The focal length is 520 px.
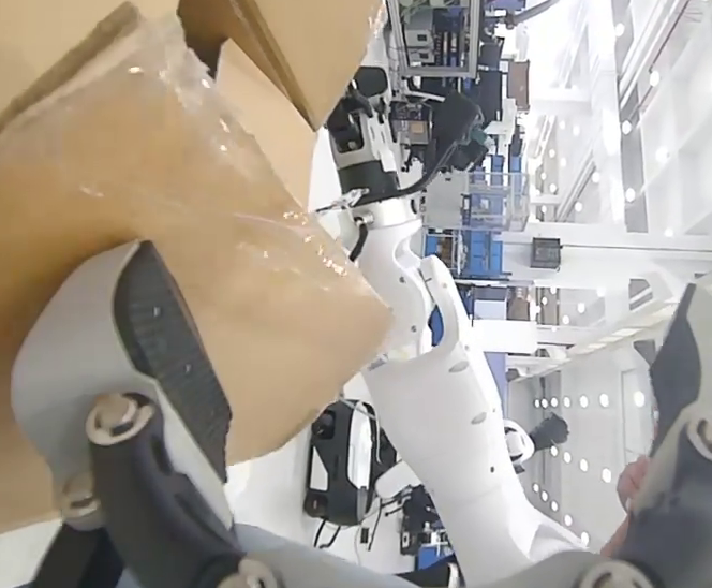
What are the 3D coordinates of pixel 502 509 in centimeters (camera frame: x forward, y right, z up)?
(45.7, 13.1, -19.5)

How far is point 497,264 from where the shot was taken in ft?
21.43

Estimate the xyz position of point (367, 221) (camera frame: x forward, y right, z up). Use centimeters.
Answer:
(46.4, 1.0, 6.5)

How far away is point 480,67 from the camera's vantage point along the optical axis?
468.6 centimetres

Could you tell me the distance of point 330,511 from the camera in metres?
2.93

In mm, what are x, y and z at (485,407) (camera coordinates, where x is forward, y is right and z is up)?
(461, 117, -103)

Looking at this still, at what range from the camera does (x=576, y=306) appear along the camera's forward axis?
7202 mm

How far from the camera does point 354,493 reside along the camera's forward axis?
2905 mm

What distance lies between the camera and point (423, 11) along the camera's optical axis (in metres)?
4.33

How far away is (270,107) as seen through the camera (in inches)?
13.25

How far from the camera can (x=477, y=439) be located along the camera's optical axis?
460mm

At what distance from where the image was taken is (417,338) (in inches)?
18.30
